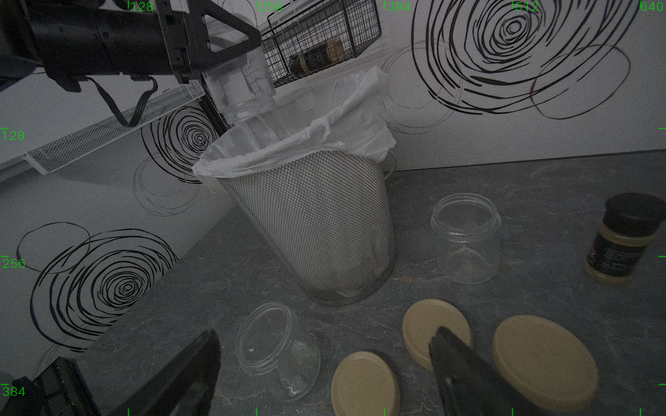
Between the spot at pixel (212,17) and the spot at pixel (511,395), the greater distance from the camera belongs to the spot at pixel (212,17).
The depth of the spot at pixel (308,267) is 353 mm.
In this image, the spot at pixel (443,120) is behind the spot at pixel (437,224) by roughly 232 mm.
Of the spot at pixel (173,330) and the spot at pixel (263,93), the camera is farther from the spot at pixel (173,330).
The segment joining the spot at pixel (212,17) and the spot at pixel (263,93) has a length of 89 mm.
